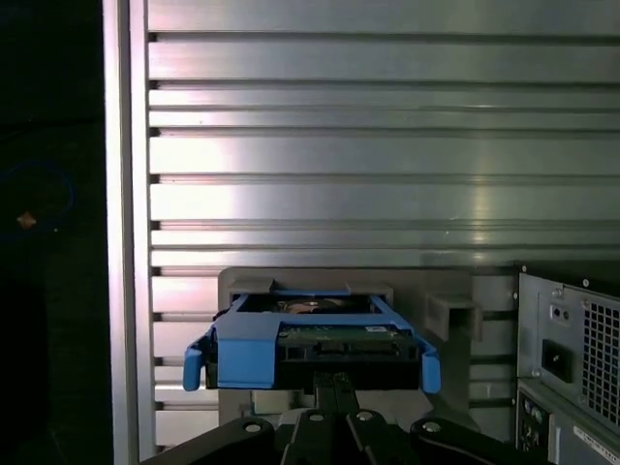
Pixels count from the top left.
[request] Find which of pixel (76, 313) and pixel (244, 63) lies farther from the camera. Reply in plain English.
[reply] Looking at pixel (76, 313) and pixel (244, 63), the one further back is pixel (76, 313).
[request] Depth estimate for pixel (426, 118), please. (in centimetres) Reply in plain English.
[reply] From the viewpoint of this photo, pixel (426, 118) is 32.4 cm away.
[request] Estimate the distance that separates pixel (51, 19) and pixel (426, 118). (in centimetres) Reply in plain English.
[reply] The 3D distance between pixel (51, 19) and pixel (426, 118) comes to 123.1 cm.
